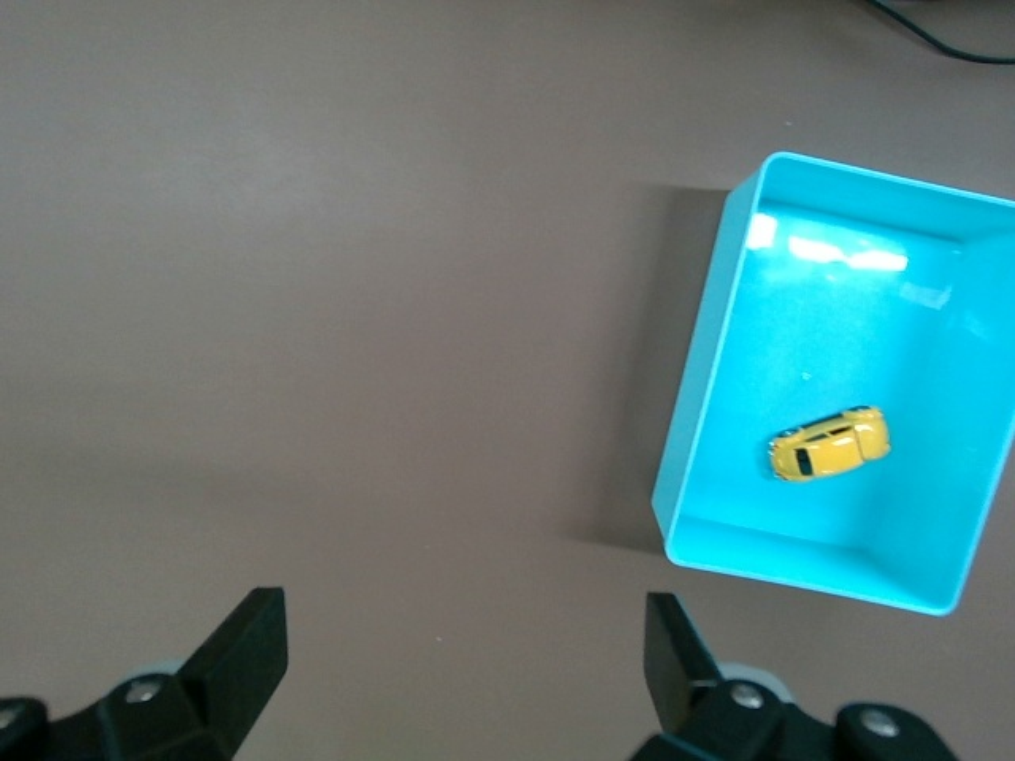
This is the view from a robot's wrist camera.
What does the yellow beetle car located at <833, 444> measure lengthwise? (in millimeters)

Approx. 105 mm.

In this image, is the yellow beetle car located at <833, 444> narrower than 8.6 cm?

Yes.

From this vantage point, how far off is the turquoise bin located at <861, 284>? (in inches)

Approx. 21.8 in.

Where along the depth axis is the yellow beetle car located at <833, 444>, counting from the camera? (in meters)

Approx. 0.541 m.

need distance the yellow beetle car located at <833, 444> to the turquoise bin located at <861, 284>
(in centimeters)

Approx. 14.9 cm.

